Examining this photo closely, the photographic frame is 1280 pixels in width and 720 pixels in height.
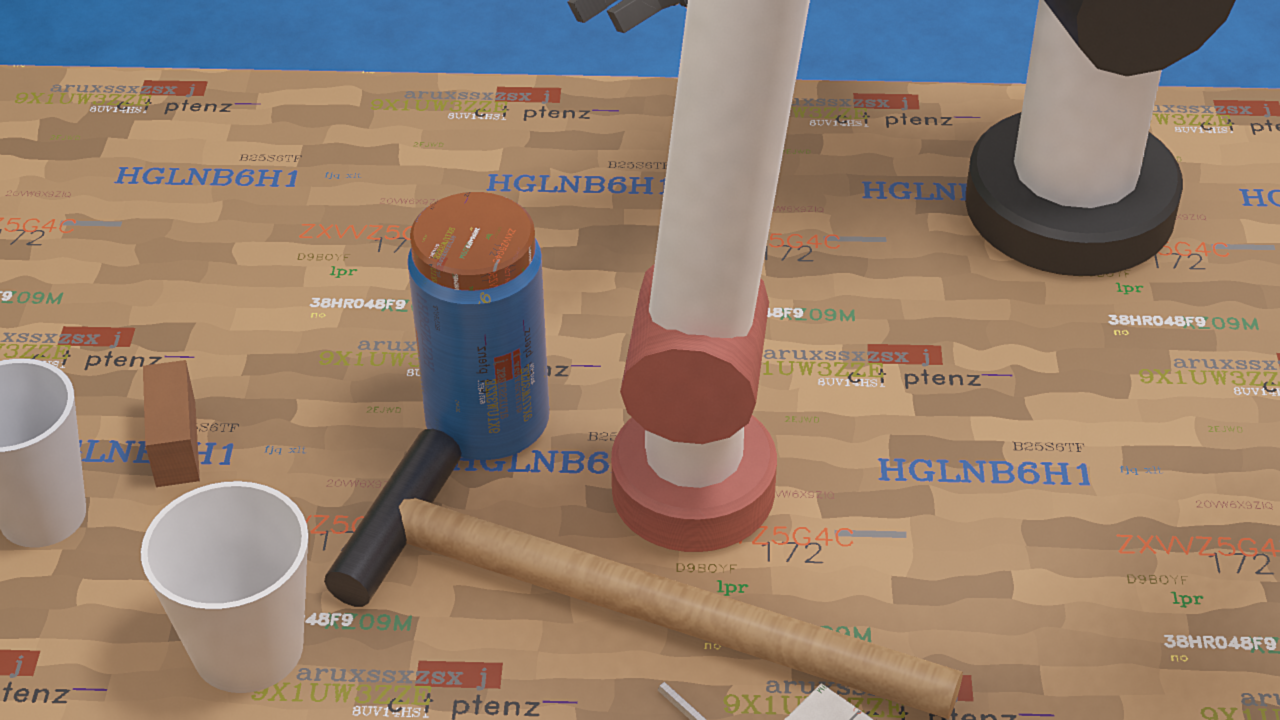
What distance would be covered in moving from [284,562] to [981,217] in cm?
49.2

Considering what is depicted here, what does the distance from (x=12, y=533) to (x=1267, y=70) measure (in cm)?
209.2

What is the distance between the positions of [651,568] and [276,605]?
21.1 centimetres

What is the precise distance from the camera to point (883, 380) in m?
1.233

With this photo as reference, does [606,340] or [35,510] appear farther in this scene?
[606,340]

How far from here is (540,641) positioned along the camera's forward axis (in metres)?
1.100

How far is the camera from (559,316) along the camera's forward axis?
1.272 metres

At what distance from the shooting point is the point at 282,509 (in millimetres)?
1062

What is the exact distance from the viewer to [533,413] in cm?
117.5

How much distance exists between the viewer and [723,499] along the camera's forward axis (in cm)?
112.2

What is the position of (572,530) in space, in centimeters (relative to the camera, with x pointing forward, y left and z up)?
(115.3, 3.7, -9.3)

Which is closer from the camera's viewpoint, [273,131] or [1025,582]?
[1025,582]

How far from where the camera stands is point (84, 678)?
1085mm

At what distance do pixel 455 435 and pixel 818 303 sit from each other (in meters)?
0.248

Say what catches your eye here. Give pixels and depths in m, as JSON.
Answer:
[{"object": "hammer", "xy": [612, 586], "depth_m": 1.096}]

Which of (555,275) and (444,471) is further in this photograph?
(555,275)

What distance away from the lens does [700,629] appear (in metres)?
1.084

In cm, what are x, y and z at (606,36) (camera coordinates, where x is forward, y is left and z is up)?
(286.7, 4.5, 43.8)
